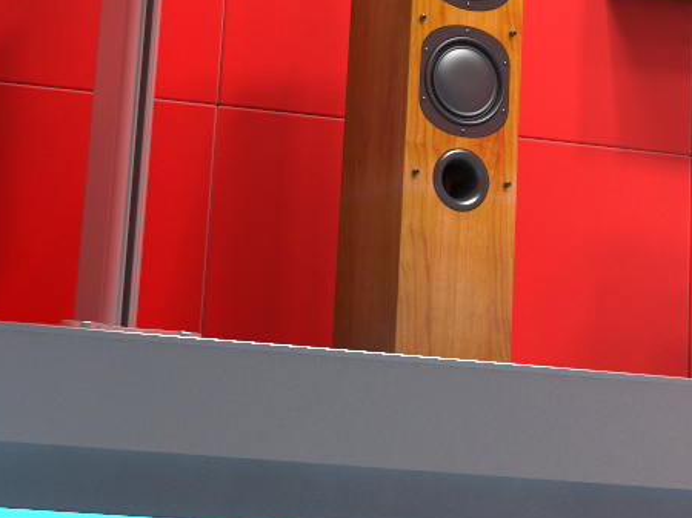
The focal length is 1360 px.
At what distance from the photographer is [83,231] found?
2.16 m

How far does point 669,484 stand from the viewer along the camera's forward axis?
1.97m

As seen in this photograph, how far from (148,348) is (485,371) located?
467 mm

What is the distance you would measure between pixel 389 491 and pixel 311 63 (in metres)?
0.99

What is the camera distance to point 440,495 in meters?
2.09

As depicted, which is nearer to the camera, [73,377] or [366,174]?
[73,377]

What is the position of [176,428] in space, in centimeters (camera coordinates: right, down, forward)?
(-22, 22, 179)

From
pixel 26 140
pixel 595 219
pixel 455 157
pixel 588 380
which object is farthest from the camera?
pixel 595 219

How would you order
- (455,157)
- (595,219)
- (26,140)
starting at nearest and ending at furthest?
(455,157)
(26,140)
(595,219)

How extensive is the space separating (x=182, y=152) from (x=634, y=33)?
3.26ft

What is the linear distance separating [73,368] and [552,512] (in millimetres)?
797

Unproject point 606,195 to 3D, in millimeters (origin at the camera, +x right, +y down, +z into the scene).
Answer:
(526, -131, 2865)

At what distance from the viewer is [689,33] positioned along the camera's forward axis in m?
2.95

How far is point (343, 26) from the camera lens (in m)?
2.75

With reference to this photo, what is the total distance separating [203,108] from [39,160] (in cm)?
34

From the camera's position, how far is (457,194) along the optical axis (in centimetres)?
225

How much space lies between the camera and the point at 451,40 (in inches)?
86.6

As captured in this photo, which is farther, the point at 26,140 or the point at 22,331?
the point at 26,140

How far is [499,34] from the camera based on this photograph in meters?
2.25

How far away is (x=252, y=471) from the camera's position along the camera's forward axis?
2.02 m

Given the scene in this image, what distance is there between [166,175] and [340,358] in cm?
88

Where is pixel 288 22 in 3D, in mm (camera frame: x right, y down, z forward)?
(-115, -474, 2719)
